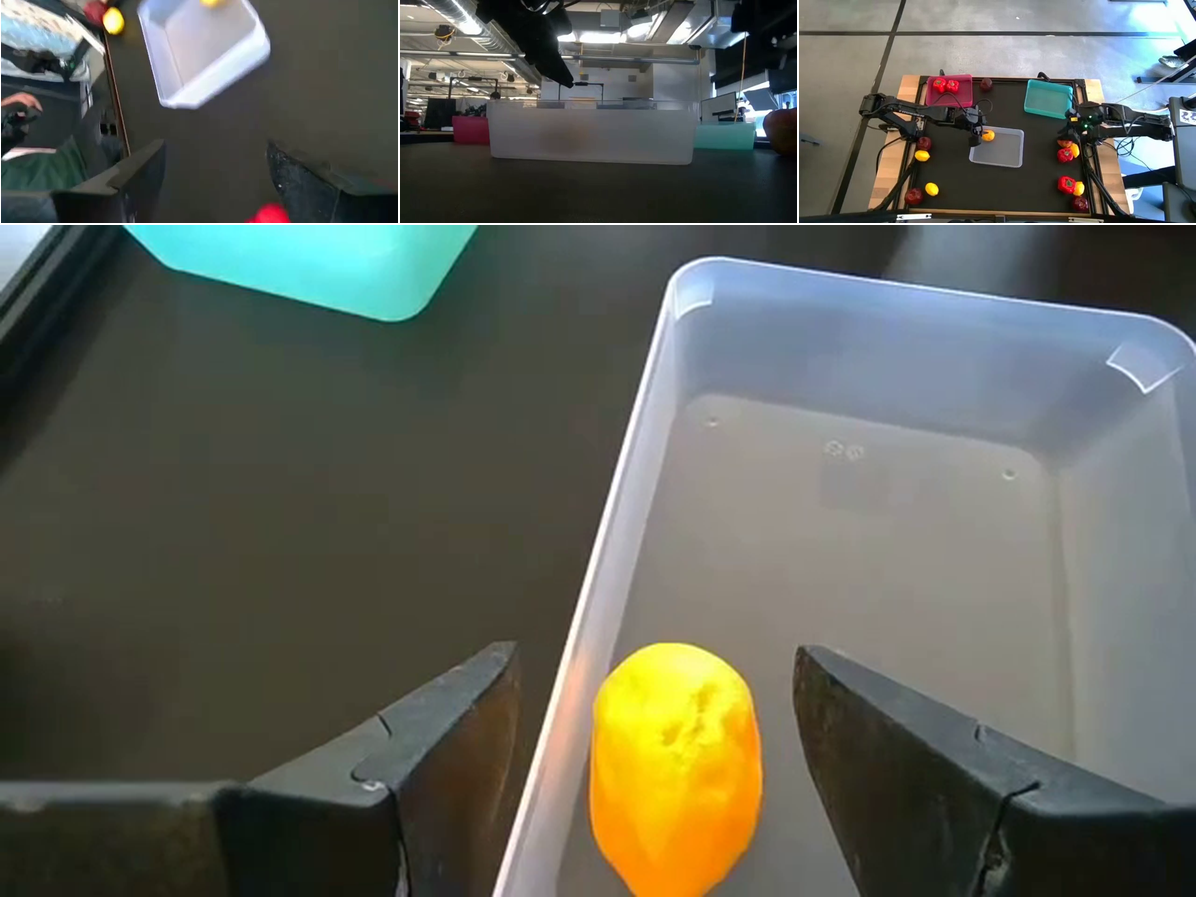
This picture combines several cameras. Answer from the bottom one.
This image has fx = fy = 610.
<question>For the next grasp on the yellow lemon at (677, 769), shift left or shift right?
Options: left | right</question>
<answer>right</answer>
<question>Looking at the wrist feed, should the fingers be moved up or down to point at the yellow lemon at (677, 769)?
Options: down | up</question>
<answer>down</answer>
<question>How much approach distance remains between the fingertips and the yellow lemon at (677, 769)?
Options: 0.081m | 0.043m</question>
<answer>0.043m</answer>
